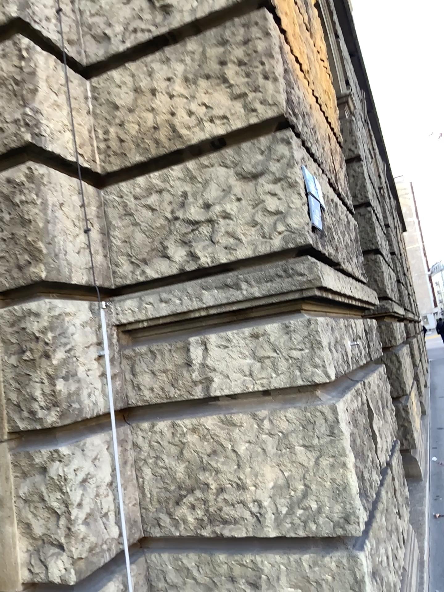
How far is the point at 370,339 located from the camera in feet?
9.31

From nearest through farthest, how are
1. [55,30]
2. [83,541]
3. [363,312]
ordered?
[83,541], [55,30], [363,312]

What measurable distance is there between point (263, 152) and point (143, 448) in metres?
1.26

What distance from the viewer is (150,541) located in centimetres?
199

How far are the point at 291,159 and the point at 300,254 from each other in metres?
0.37

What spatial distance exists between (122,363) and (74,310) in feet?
1.13

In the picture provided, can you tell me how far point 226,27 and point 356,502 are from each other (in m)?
1.85

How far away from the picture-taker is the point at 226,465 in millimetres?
1852

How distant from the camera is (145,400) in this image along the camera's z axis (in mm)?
2012

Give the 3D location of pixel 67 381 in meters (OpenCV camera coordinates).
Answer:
(-0.54, 0.32, 1.74)

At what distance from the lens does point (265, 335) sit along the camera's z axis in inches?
71.5

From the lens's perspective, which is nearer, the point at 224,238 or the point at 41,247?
the point at 41,247

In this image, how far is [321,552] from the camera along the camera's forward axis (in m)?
1.73

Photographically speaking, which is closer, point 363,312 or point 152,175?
point 152,175

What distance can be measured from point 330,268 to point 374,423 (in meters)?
0.87

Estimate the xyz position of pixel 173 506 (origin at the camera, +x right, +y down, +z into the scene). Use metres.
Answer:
(-0.19, 0.85, 1.93)

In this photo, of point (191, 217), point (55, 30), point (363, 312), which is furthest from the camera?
point (363, 312)

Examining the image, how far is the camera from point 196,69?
6.59ft

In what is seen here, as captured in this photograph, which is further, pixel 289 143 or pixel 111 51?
pixel 111 51

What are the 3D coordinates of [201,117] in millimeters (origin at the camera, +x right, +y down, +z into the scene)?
(-80, -692, 1986)

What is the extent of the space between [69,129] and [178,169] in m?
0.48

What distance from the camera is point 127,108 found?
6.97ft

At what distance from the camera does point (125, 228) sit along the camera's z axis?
2.11 metres
